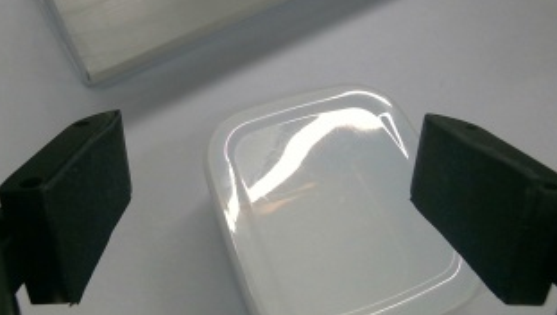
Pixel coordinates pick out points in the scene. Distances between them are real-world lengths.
What's the length of the vector from the spot at (31, 85) to the spot at (371, 170)?

About 9.4 in

distance camera the spot at (4, 33)

About 10.9 in

Distance of the spot at (357, 290) from the lens?

About 6.5 in

